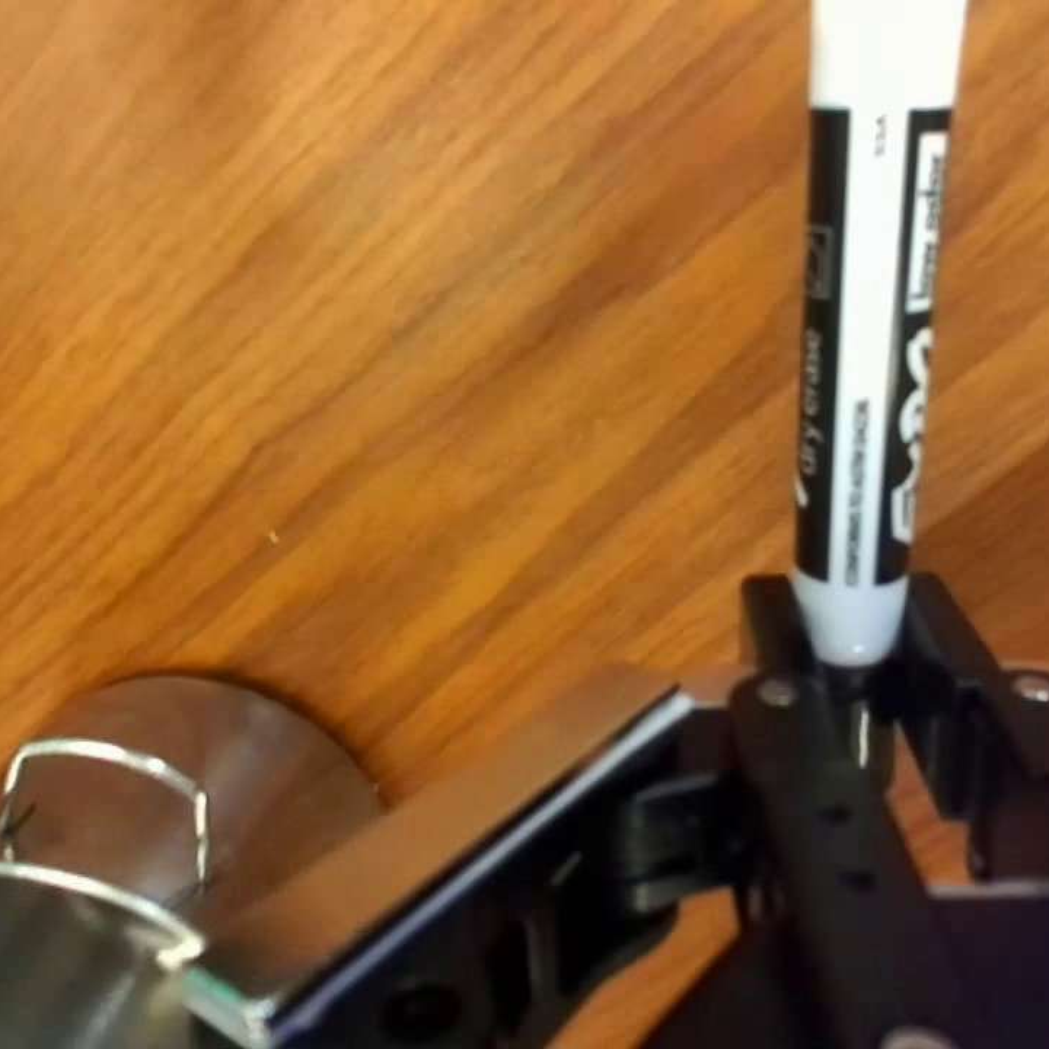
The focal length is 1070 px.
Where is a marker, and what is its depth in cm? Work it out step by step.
Position in the image: (863, 362)
Opposite edges: (804, 330), (931, 335)
Apparent span = √((931 - 804)² + (335 - 330)²) = 127 px
True span ≈ 1.5 cm
Distance from the camera = focal length · true span / apparent span = 1070 · 1.5 / 127 = 12.6 cm
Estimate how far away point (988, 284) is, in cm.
19.1
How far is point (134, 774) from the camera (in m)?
0.20
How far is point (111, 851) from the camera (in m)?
0.18
